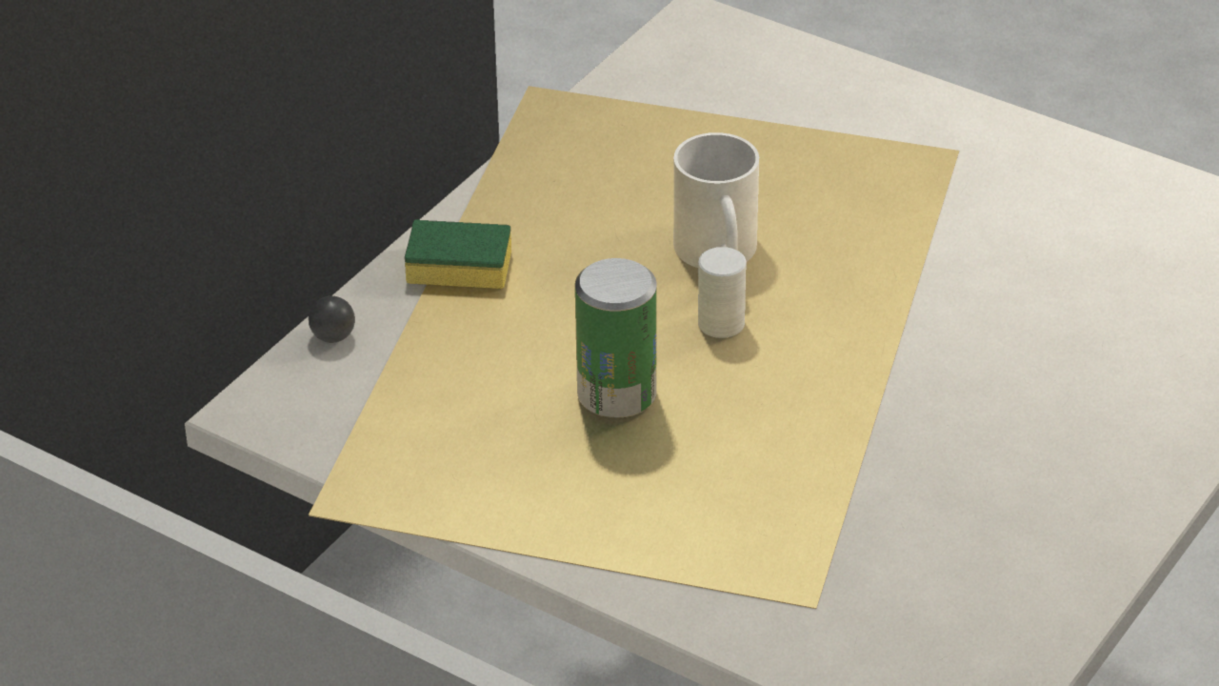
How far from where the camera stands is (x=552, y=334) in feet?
8.385

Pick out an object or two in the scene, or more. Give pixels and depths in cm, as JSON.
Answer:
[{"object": "can", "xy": [616, 337], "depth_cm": 241.2}, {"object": "mug", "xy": [715, 195], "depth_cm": 256.9}]

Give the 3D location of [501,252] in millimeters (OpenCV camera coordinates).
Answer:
(-93, -79, 2596)

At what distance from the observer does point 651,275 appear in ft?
7.946

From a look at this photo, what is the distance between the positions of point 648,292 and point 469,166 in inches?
33.55

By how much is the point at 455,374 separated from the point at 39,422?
0.441 metres

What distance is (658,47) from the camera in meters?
2.890

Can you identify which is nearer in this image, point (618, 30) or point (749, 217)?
point (749, 217)

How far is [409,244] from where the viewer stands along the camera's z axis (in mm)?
2606

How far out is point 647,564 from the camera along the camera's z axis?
7.674 feet

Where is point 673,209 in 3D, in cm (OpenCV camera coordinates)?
(5.6, -11.7, 262.3)

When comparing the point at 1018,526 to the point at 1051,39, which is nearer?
the point at 1018,526

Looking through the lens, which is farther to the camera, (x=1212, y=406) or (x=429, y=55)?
(x=429, y=55)

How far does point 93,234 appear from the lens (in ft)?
8.830

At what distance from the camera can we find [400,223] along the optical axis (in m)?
3.143

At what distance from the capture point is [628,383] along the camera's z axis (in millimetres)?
2444

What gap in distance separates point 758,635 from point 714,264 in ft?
1.226

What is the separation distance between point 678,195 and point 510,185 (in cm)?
19.5
